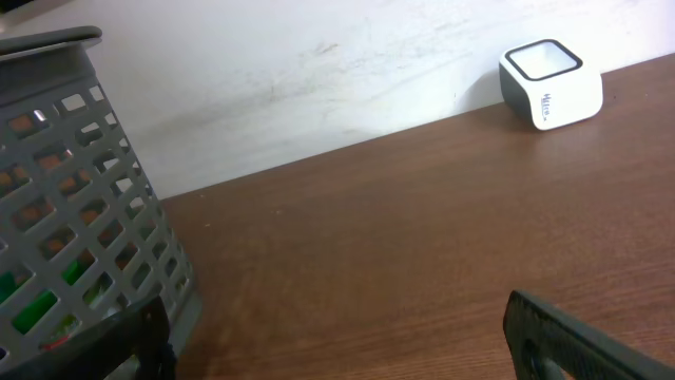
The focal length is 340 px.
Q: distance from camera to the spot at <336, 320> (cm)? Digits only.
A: 30.4
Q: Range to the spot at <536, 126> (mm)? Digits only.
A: 454
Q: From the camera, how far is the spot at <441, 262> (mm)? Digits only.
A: 322
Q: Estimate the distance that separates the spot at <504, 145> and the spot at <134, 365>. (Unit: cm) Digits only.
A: 47.6
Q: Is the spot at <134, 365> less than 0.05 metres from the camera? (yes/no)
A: No.
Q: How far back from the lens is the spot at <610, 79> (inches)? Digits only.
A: 20.3
